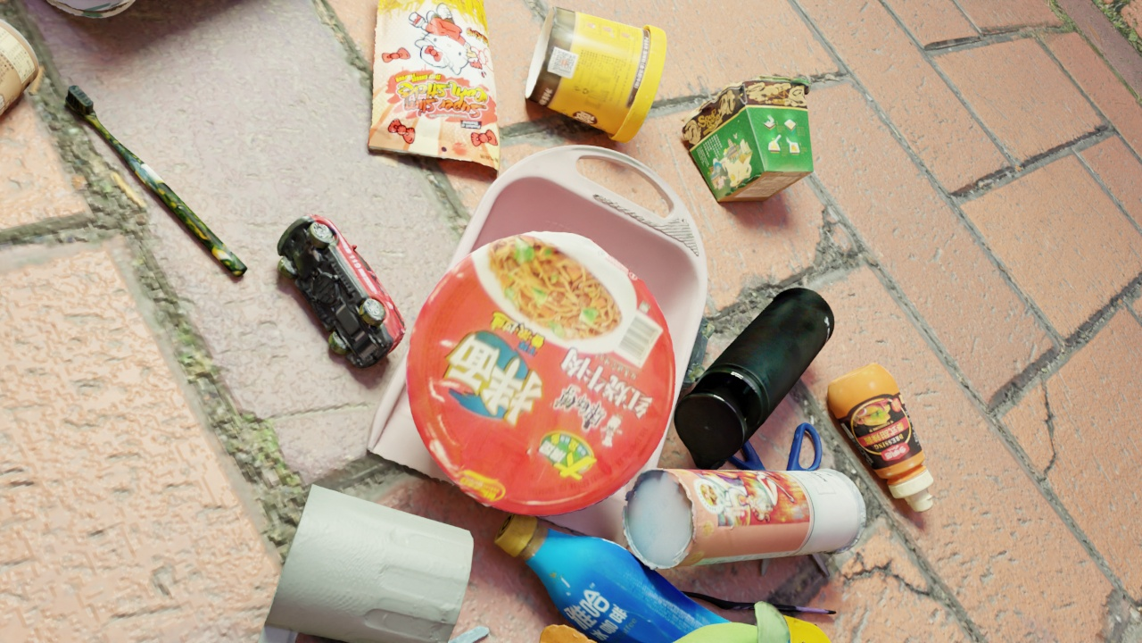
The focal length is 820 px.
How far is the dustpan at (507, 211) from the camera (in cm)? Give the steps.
Edge pixels: (576, 144), (446, 479)
Real size across the line of sight ≈ 27.7 cm
Size in the image = sqrt((576 - 446)^2 + (479 - 144)^2) = 359 px
Depth = focal length * real size / size in the image = 820 * 27.7 / 359 = 63.3 cm
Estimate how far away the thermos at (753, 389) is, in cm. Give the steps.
Edge pixels: (826, 301), (688, 451)
Real size across the line of sight ≈ 18.3 cm
Size in the image = sqrt((826 - 688)^2 + (451 - 301)^2) = 204 px
Depth = focal length * real size / size in the image = 820 * 18.3 / 204 = 73.6 cm
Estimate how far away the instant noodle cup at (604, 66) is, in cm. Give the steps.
Edge pixels: (535, 47), (658, 88)
Real size across the line of sight ≈ 13.1 cm
Size in the image = sqrt((658 - 535)^2 + (88 - 47)^2) = 130 px
Depth = focal length * real size / size in the image = 820 * 13.1 / 130 = 82.6 cm
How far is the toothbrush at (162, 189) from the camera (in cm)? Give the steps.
Edge pixels: (67, 90), (244, 272)
Real size across the line of sight ≈ 18.5 cm
Size in the image = sqrt((244 - 67)^2 + (272 - 90)^2) = 254 px
Depth = focal length * real size / size in the image = 820 * 18.5 / 254 = 59.7 cm
